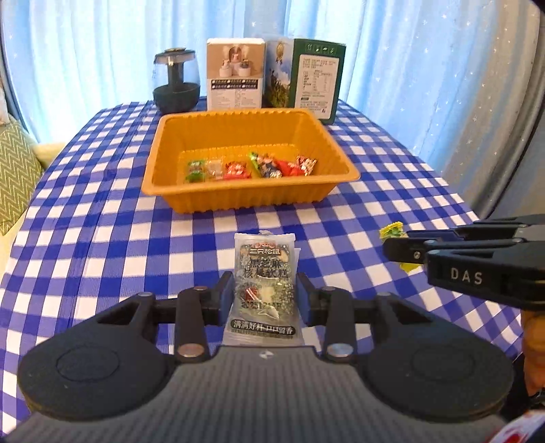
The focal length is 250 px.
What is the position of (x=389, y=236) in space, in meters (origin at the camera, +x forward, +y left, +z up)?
(0.190, -0.101, -0.017)

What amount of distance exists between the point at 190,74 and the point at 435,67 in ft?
2.790

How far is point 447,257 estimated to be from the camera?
10.4cm

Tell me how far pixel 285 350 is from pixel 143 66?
3.343ft

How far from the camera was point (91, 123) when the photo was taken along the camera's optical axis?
0.549 meters

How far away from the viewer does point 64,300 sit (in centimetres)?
21.2

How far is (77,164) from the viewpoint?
397 millimetres

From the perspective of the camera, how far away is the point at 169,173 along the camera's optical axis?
0.349 metres

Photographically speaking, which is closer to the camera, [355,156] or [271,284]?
[271,284]

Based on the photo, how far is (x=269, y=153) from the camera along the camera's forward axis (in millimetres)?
448

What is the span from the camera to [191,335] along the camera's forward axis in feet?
0.218

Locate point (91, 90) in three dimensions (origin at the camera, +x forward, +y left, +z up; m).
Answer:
(0.779, 0.724, 0.522)

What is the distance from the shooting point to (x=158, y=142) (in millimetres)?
336

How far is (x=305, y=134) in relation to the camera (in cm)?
44.0

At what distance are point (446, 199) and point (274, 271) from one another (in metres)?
0.434

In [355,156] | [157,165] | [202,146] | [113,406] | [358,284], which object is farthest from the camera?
[355,156]

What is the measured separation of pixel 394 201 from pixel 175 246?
34.1 centimetres

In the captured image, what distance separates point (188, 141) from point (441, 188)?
1.660ft

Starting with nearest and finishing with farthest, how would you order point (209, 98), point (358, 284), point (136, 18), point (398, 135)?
point (358, 284)
point (209, 98)
point (136, 18)
point (398, 135)

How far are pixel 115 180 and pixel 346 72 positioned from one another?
0.778 m

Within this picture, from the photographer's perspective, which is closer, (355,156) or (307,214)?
(307,214)

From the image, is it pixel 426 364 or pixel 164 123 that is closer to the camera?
pixel 426 364

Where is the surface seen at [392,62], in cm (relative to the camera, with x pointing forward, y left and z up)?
(70.4, -45.6, 54.9)
